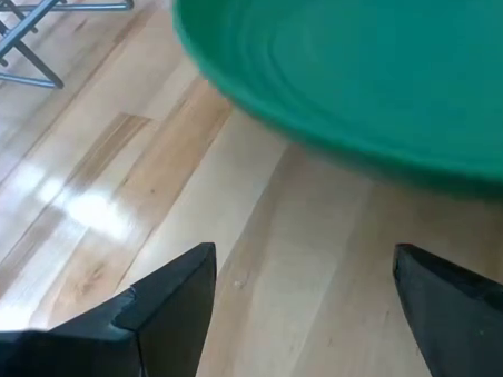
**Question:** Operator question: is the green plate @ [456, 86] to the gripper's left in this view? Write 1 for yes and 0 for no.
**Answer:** 0

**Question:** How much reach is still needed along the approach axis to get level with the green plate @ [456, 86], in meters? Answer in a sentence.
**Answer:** Along the gripper's pointing direction, the green plate @ [456, 86] lies ahead of the fingertips by 0.072 m.

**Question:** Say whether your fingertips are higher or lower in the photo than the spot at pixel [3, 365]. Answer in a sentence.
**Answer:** In the photo, the fingertips appear higher than the spot at pixel [3, 365].

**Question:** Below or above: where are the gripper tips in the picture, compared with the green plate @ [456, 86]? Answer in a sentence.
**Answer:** The gripper tips appear below the green plate @ [456, 86] in the picture.

